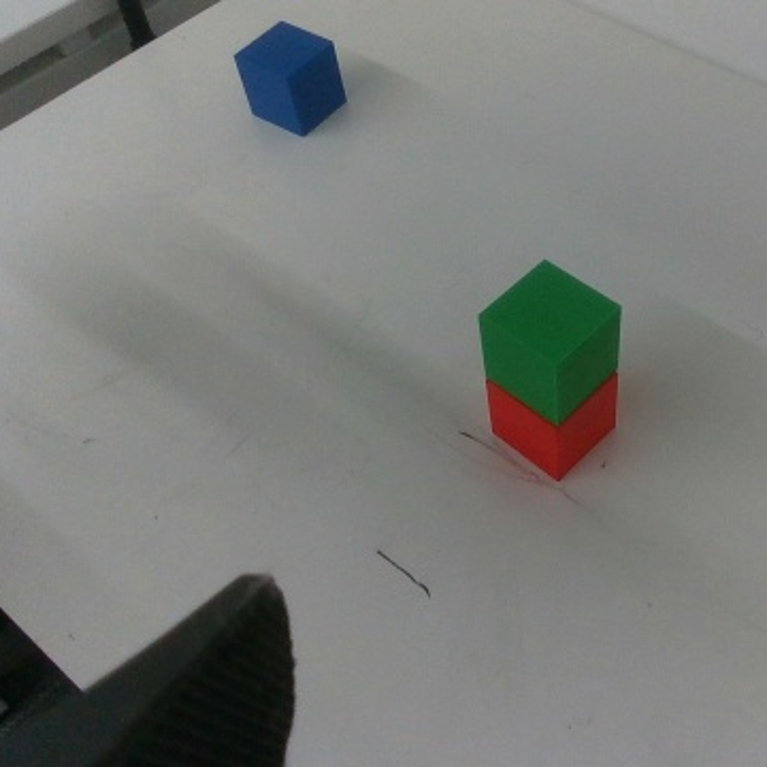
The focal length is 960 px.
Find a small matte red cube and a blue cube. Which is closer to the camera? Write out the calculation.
Small matte red cube: at (555, 446), depth ≈ 49.9 cm
Blue cube: at (288, 60), depth ≈ 68.9 cm
Comparison: 49.9 < 68.9
Closer: small matte red cube
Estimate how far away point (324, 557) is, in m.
0.504
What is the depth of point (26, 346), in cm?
60.6
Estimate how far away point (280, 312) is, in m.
0.612
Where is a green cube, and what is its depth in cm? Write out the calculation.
Location: (548, 322)
Edges: (497, 301), (605, 378)
Size in pixels = √((605 − 497)² + (378 − 301)²) = 133 px
True size ≈ 6.8 cm
Depth = focal length × true size ÷ size in pixels = 960 × 6.8 ÷ 133 = 49.1 cm
